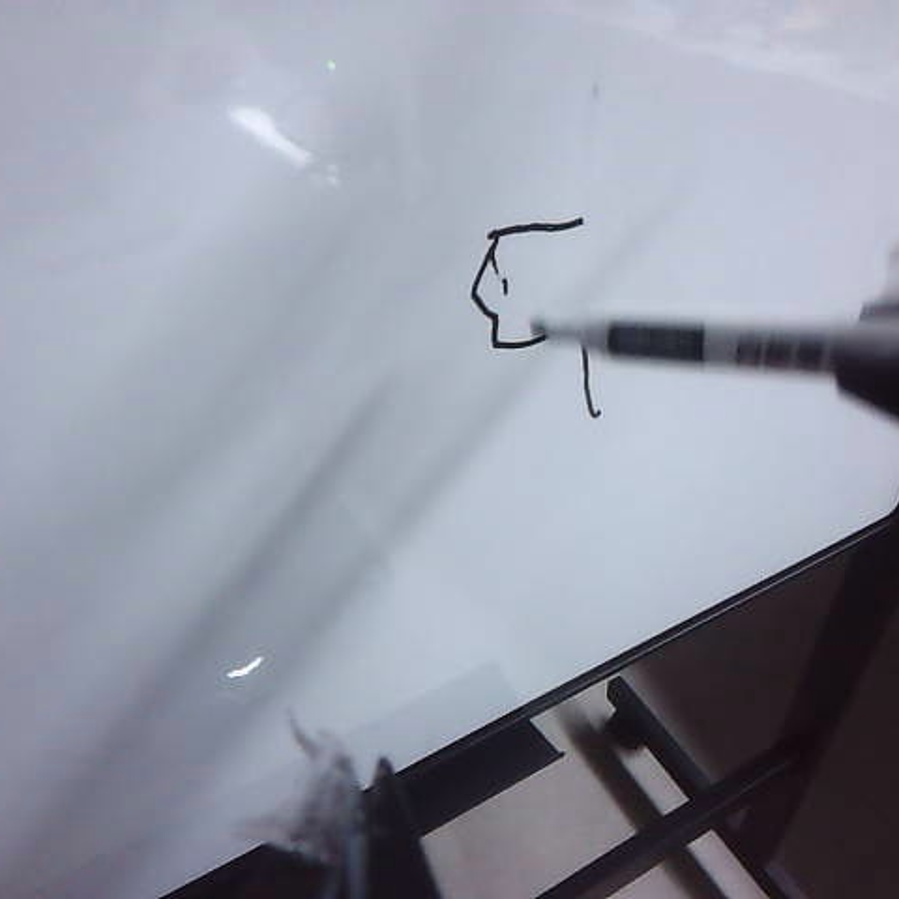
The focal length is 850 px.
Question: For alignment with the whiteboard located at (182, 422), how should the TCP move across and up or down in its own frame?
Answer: 76 millimeters to the left; 45 millimeters down

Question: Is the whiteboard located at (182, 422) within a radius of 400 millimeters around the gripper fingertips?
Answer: Yes

